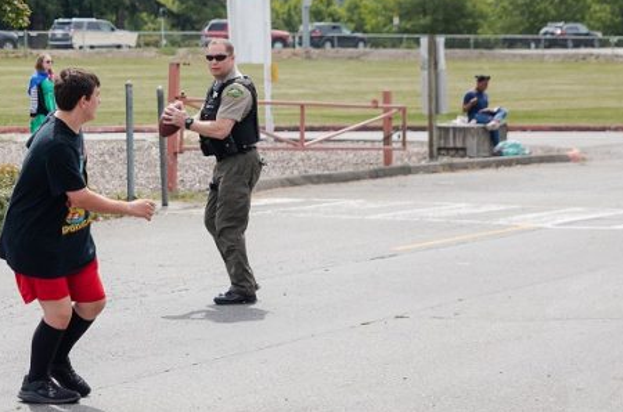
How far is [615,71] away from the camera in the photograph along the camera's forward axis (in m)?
61.6

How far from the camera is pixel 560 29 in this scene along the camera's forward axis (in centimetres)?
7690

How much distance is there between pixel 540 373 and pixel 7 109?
110 feet

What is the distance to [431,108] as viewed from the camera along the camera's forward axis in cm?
2575

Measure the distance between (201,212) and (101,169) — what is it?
6.30 m

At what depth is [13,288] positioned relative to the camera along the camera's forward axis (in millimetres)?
11779

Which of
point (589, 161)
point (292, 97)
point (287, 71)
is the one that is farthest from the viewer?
point (287, 71)

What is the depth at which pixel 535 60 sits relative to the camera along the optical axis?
69073 millimetres

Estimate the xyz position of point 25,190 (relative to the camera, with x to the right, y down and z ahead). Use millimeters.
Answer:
(-1397, -77, 7477)

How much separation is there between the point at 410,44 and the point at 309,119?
3658 centimetres

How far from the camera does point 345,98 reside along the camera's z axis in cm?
4538

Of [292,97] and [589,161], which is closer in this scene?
[589,161]

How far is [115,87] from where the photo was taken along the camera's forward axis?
1954 inches

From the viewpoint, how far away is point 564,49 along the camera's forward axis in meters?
72.4

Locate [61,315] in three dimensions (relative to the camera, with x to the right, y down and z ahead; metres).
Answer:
(-1.24, 0.55, 7.59)

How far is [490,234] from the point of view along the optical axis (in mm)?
15595

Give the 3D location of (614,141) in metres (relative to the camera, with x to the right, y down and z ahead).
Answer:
(6.08, -1.31, 31.88)

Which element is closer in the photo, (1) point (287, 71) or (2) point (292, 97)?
(2) point (292, 97)

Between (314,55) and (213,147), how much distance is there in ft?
201

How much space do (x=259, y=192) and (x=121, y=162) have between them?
175 inches

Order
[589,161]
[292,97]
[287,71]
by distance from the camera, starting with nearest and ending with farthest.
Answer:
[589,161] → [292,97] → [287,71]

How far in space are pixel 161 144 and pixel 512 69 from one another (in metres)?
47.6
